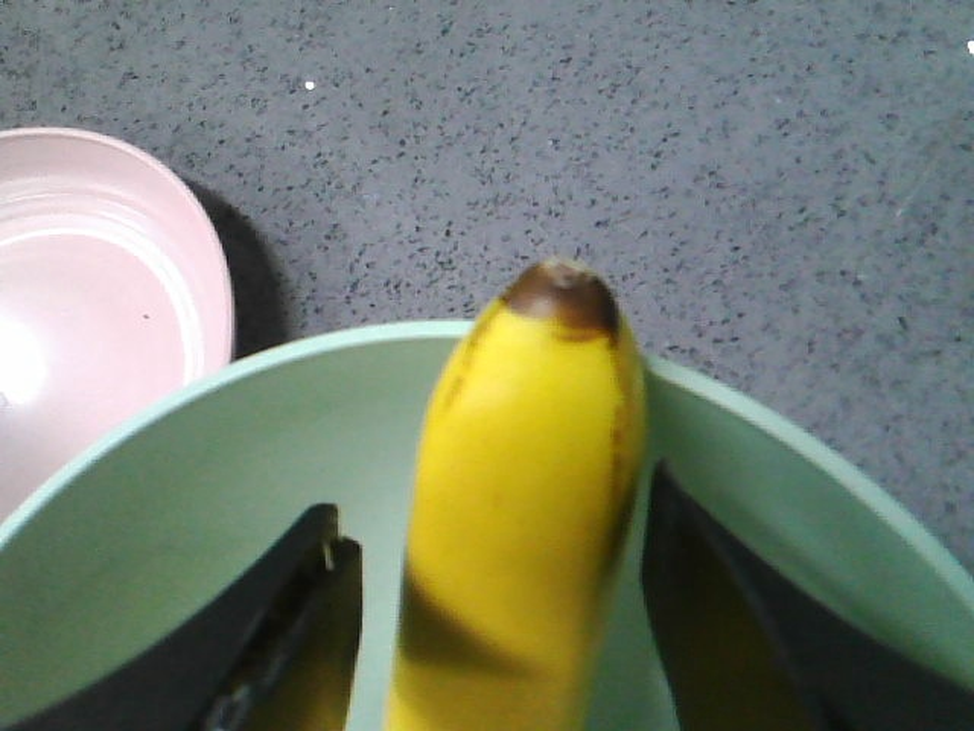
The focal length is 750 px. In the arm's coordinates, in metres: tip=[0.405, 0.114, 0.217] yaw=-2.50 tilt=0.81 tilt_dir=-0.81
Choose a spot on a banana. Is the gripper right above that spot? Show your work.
Banana: at (528, 463)
Spot straight below the gripper: (501, 553)
Offset right in the image ≈ 0.007 m
Offset up in the image ≈ 0.009 m
Image right, in the arm's axes = (cos(yaw), sin(yaw)) = (cos(-2.50), sin(-2.50)) = (-0.801, -0.598)
Image up, in the arm's axes = (-sin(yaw), cos(yaw)) = (0.598, -0.801)
Move = offset right · image right + offset up · image up = 0.007 · (-0.801, -0.598) + 0.009 · (0.598, -0.801) = (0.000, -0.011) m
New position = tip + move = (0.405, 0.114) + (0.000, -0.011) = (0.405, 0.103) m
Length of the move = √(0.000² + (-0.011)²) = 0.011 m
Lined up (within 0.02 m)? 0.011 < 0.02, so yes
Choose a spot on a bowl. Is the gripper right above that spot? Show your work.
Bowl: at (133, 536)
Spot straight below the gripper: (501, 553)
Offset right in the image ≈ -0.079 m
Offset up in the image ≈ 0.011 m
Image right, in the arm's axes = (cos(yaw), sin(yaw)) = (cos(-2.50), sin(-2.50)) = (-0.801, -0.598)
Image up, in the arm's axes = (-sin(yaw), cos(yaw)) = (0.598, -0.801)
Move = offset right · image right + offset up · image up = -0.079 · (-0.801, -0.598) + 0.011 · (0.598, -0.801) = (0.070, 0.038) m
New position = tip + move = (0.405, 0.114) + (0.070, 0.038) = (0.475, 0.152) m
Length of the move = √(0.070² + 0.038²) = 0.080 m
Lined up (within 0.02 m)? 0.080 ≥ 0.02, so no
